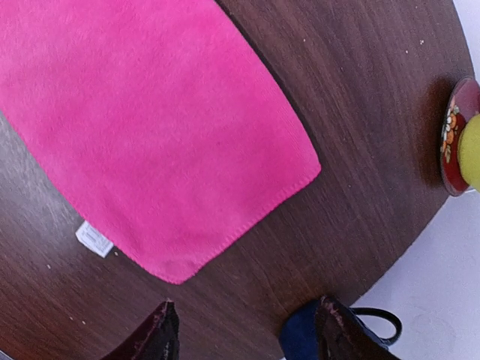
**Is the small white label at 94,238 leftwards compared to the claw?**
Yes

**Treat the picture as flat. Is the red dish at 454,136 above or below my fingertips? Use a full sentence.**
In the picture, the red dish at 454,136 is above the fingertips.

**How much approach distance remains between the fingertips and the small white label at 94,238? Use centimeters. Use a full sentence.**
Along where the gripper points, the separation between its tips and the small white label at 94,238 is 5.4 centimetres.

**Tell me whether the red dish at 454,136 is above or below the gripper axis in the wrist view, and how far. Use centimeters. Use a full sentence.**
The gripper's vertical error to the red dish at 454,136, expressed in its own frame, is 3.9 centimetres up.

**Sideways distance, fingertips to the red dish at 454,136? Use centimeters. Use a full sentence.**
With respect to the gripper tips, the lateral displacement of the red dish at 454,136 is 26.2 centimetres to the right.

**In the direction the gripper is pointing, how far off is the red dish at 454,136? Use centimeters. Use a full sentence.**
Along the tool axis, the red dish at 454,136 sits beyond the tool tip by 18.0 centimetres.

